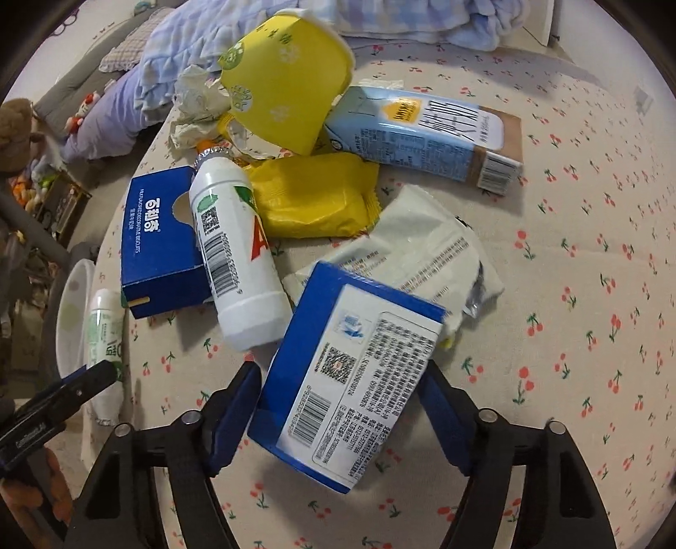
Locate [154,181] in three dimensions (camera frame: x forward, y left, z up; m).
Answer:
(0.153, 0.137, 0.073)

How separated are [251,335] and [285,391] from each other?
3.7 cm

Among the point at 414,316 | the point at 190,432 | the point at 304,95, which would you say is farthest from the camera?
the point at 304,95

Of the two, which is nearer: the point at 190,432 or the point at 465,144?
the point at 190,432

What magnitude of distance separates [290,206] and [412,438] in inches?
6.10

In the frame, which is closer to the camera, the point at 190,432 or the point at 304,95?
the point at 190,432

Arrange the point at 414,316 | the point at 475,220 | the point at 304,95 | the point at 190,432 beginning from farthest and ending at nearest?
the point at 475,220 > the point at 304,95 > the point at 414,316 > the point at 190,432

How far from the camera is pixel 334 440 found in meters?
0.091

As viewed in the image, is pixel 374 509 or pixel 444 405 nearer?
pixel 444 405

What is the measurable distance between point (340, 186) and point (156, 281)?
0.126 meters

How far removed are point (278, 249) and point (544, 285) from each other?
0.174m

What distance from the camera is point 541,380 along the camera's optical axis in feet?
0.353

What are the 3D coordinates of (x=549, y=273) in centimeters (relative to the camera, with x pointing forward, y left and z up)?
(12.5, -13.4, 0.4)

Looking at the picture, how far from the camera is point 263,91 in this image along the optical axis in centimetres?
11.2

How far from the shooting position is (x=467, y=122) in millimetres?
131

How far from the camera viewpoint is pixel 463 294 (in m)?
0.125

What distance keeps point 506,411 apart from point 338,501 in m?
0.110

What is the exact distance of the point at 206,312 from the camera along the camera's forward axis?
168mm

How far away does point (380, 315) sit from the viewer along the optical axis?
97 millimetres

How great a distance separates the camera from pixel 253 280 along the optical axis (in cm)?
12.7

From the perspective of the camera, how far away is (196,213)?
0.133 metres

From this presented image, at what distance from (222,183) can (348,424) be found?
0.138 meters

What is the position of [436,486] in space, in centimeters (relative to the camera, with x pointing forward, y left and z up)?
(10.1, -5.5, -11.7)
